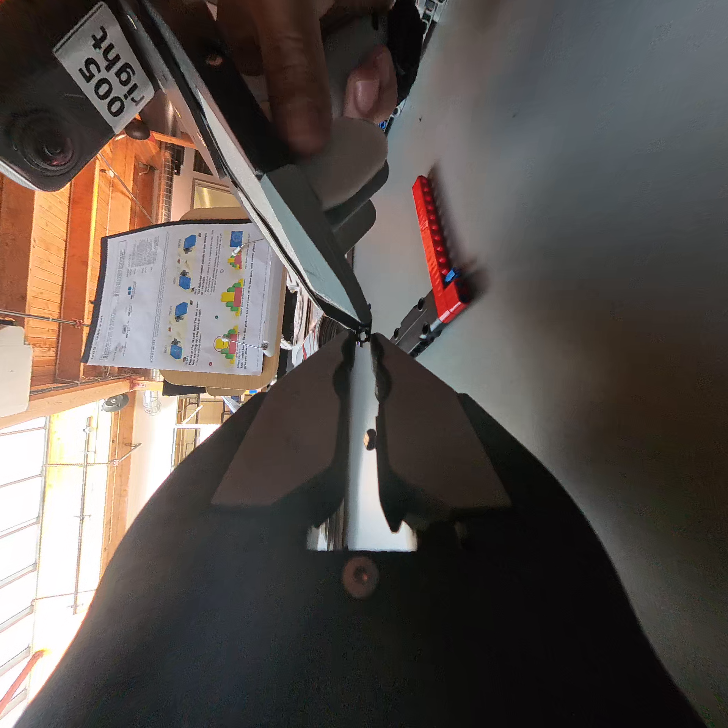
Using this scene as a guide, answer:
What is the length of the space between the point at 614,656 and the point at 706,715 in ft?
0.153

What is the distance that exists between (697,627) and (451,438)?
61 mm

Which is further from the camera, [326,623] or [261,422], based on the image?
[261,422]

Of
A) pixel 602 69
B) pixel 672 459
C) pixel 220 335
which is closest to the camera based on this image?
pixel 672 459

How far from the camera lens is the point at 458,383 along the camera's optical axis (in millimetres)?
144

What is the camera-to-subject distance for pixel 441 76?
0.185m

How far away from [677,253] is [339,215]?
10.7 cm

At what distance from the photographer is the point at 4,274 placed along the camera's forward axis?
3.208m

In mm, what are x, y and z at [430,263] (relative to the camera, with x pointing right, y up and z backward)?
(36, 54, -165)

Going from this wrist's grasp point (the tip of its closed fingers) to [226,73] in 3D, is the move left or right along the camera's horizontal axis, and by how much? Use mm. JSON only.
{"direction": "left", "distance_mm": 44}

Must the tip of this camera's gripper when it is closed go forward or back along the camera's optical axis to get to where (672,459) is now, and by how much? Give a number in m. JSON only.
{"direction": "back", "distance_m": 0.082}

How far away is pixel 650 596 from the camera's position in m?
0.072

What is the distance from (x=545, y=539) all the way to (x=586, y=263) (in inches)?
3.12

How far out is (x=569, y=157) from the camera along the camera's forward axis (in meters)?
0.100

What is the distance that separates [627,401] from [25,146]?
23.2 cm

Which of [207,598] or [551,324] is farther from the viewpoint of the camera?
[551,324]

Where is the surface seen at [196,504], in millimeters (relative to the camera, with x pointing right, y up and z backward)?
(-35, -30, -64)

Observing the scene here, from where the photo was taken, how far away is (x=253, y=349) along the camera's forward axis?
539 millimetres

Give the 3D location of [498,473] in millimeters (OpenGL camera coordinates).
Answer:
(31, -25, -71)

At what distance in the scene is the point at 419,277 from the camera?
0.623 ft

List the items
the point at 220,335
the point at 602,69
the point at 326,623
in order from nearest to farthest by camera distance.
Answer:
the point at 326,623 → the point at 602,69 → the point at 220,335

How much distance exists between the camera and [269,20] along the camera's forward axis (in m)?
0.106

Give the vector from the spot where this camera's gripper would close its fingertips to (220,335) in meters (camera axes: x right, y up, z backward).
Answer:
(-0.260, 0.037, -0.402)

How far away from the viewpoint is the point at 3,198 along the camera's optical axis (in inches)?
127.17

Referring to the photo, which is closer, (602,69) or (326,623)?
(326,623)

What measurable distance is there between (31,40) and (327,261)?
0.438ft

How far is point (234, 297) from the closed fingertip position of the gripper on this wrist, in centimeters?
47.9
